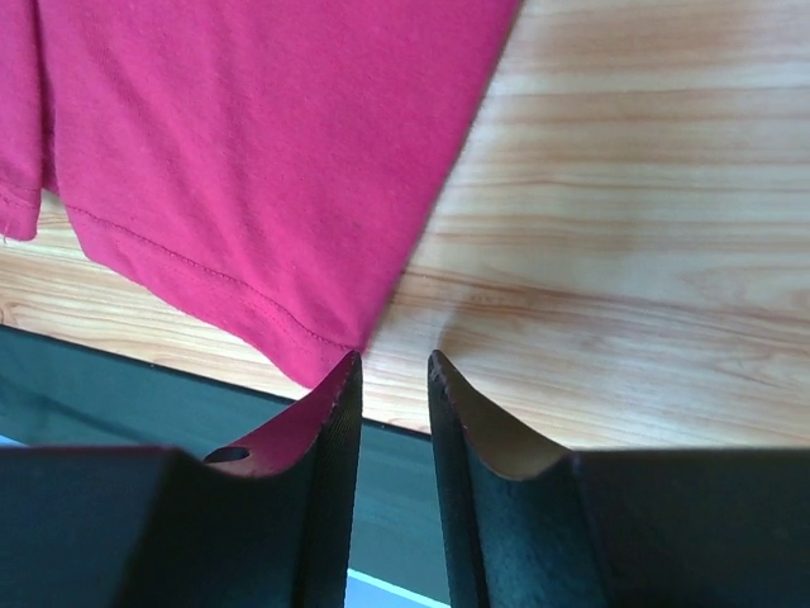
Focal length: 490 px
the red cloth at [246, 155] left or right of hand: left
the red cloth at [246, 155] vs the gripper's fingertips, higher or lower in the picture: higher
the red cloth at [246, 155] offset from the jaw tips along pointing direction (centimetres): 3.4
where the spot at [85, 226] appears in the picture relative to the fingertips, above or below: above
